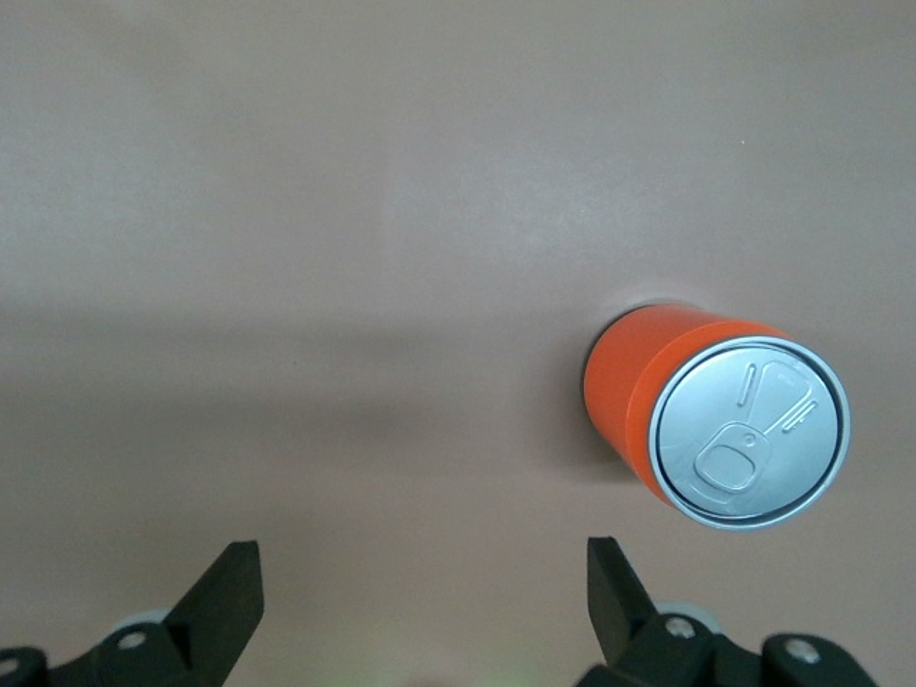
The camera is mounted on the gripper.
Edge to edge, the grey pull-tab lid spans 16 centimeters.
